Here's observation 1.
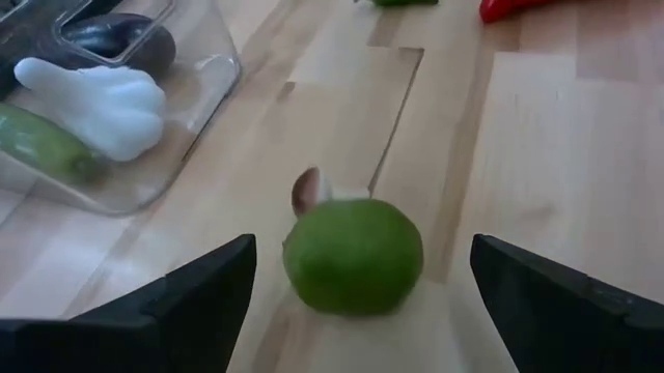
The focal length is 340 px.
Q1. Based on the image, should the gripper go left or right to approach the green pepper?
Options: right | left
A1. left

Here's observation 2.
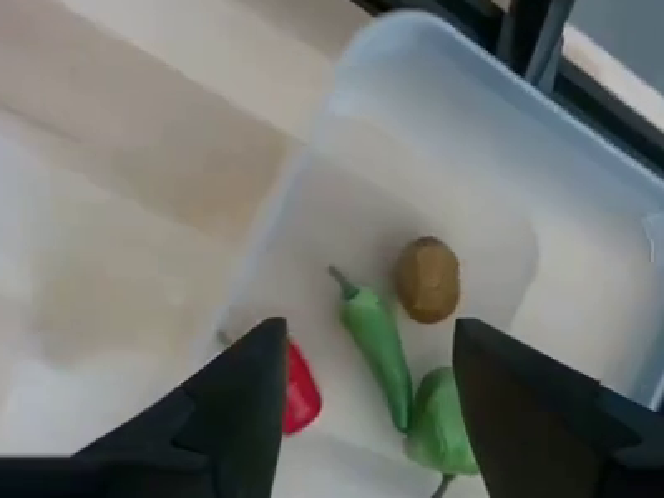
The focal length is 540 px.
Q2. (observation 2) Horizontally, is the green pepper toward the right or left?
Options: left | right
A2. right

